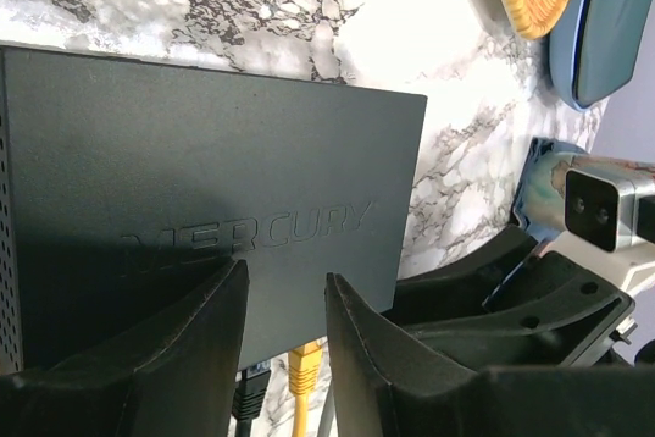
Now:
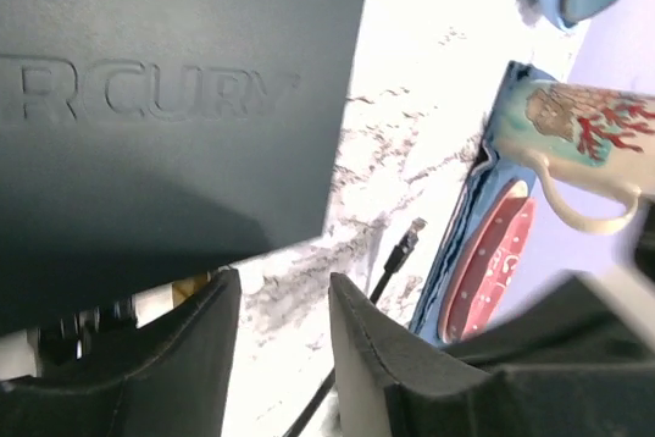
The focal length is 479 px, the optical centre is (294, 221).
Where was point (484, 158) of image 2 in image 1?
[515, 222]
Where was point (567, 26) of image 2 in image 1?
[583, 107]
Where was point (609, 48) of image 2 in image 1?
[632, 115]
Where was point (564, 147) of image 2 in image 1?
hidden
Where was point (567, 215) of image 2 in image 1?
hidden
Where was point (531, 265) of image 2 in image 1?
hidden
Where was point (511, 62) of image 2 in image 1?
[535, 139]
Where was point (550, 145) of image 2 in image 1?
hidden
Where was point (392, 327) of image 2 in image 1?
on the gripper
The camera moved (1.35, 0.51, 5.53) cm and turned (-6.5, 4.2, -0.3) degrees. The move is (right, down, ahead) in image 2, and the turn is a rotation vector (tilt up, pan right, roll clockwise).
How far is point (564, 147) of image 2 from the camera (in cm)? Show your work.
Match in image 1: hidden, so can't triangulate
Depth ≈ 38.8 cm
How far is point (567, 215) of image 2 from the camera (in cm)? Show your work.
Match in image 1: hidden, so can't triangulate
Depth ≈ 37.4 cm
